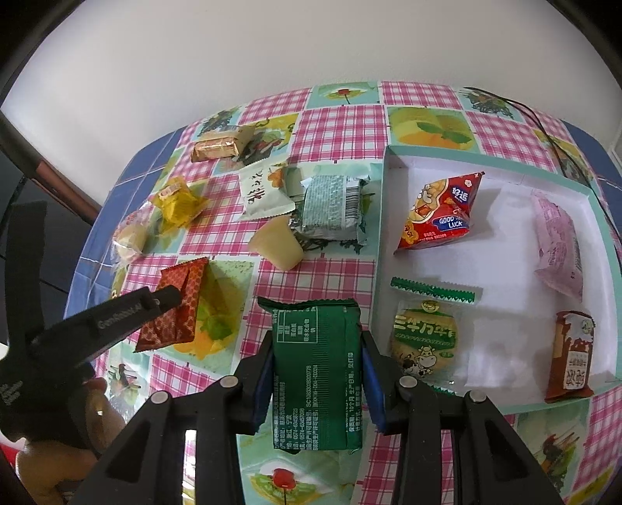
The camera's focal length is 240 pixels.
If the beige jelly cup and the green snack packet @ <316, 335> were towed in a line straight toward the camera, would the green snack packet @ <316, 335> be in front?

yes

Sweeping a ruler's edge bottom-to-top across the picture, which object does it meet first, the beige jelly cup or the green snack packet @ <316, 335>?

the green snack packet

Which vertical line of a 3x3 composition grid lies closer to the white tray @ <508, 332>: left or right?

right

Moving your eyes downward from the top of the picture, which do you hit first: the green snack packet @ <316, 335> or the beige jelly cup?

the beige jelly cup

